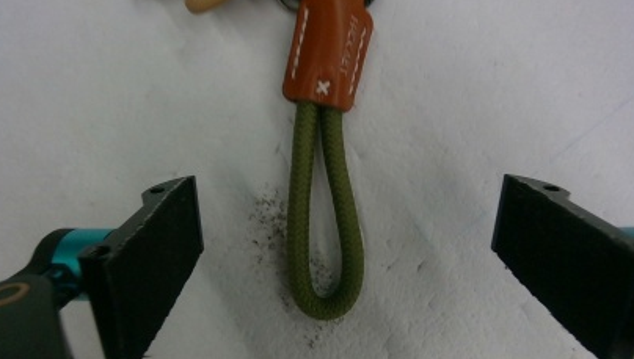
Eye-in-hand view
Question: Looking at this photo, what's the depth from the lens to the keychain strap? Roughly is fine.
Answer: Around 0.11 meters

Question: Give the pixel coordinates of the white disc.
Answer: Not in frame

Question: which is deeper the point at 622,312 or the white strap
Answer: Not in this picture

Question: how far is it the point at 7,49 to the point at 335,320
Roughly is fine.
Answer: Around 0.14 meters

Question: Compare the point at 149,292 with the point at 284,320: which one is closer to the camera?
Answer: The point at 149,292

